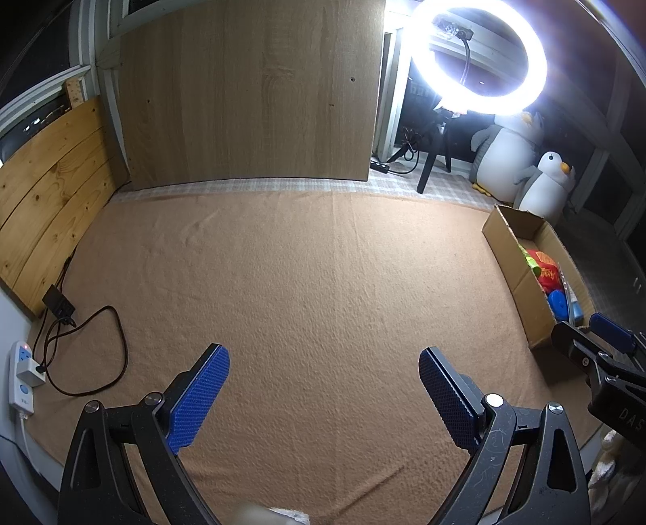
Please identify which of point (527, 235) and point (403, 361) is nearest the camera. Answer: Point (403, 361).
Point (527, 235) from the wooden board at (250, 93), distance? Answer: ~0.621 meters.
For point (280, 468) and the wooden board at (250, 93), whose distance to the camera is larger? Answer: The wooden board at (250, 93).
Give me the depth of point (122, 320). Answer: ~0.251 meters.
